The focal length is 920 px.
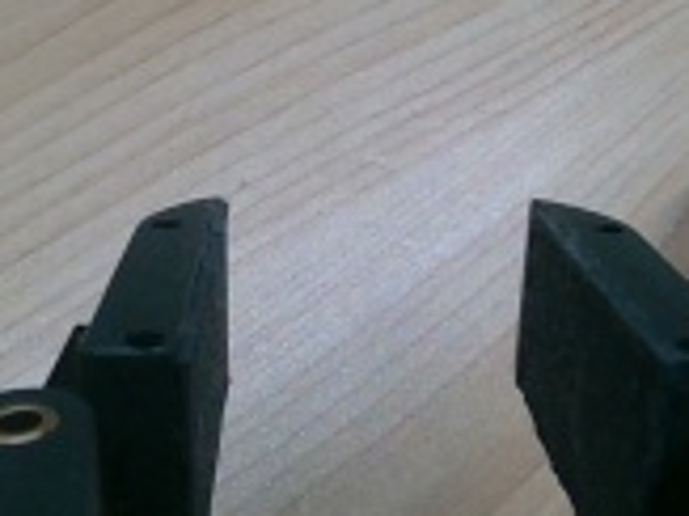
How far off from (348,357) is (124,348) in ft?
0.297

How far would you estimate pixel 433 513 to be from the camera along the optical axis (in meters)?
0.148

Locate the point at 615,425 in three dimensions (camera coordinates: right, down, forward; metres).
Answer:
(0.024, 0.015, 0.083)

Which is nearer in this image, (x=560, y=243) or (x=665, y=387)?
(x=665, y=387)

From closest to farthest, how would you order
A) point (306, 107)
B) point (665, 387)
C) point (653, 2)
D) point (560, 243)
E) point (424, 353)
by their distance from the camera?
point (665, 387) → point (560, 243) → point (424, 353) → point (306, 107) → point (653, 2)

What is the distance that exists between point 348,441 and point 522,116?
0.081m

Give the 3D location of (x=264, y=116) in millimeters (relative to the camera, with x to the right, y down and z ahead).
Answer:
(-17, -29, 188)

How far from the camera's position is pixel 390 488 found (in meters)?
0.149

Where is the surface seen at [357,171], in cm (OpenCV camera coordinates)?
(0.2, -1.7, 18.2)

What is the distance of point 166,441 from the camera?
7.4 centimetres

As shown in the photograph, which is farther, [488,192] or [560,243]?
[488,192]

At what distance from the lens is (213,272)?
0.308 feet

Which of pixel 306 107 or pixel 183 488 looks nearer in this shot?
pixel 183 488

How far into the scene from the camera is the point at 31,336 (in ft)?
0.518

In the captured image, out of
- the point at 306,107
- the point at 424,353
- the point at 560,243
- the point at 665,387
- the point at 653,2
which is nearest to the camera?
the point at 665,387

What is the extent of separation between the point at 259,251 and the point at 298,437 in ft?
0.120

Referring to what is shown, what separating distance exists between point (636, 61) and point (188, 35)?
0.099 m

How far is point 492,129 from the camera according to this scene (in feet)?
0.625

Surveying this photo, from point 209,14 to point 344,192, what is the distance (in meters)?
0.056

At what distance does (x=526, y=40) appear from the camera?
20.5 centimetres

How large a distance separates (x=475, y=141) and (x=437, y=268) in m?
0.032

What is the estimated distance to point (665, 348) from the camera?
7.5 cm

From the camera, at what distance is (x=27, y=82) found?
7.42 inches
